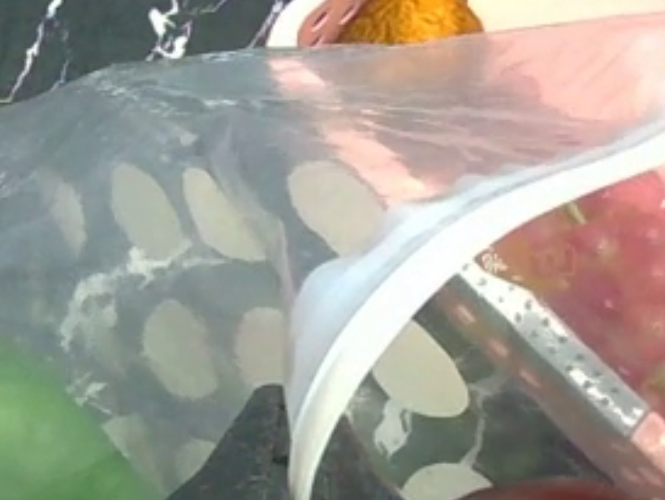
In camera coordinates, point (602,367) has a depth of 0.278 metres.
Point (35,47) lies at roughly 0.356 metres from the camera.
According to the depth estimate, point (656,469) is 0.272 metres from the camera.
